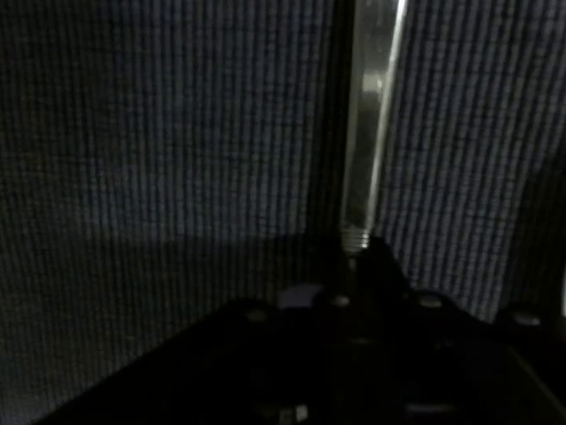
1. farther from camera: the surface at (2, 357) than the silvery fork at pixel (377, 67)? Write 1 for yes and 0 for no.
1
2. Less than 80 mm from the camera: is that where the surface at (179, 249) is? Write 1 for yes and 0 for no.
0
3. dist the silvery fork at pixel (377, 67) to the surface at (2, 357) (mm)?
172
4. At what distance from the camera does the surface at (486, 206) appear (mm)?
163
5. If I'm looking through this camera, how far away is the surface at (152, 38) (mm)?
159
